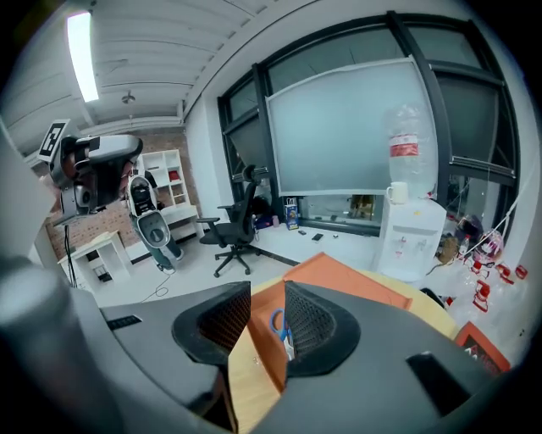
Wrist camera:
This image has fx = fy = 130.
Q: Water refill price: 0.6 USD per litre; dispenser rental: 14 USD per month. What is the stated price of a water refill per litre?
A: 0.6 USD per litre
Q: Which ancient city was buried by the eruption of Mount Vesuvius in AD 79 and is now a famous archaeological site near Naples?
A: Pompeii
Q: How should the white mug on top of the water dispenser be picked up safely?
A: Grip it gently and keep it upright.
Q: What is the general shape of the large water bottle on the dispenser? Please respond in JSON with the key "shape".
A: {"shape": "cylindrical"}
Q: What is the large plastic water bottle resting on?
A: The large plastic water bottle is resting on top of the white water dispenser.
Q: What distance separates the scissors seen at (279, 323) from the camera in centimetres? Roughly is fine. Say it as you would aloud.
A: twenty-three centimetres
